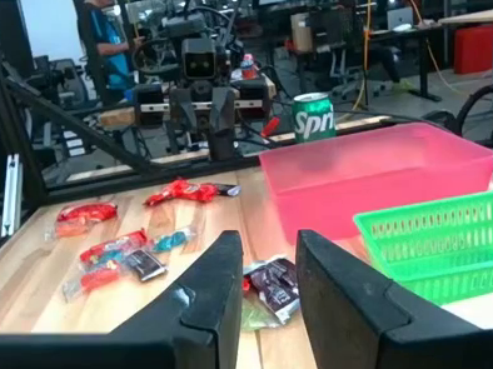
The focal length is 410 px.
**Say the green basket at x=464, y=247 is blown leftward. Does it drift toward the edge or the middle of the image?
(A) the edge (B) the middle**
B

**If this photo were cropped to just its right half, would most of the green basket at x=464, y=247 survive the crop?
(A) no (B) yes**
B

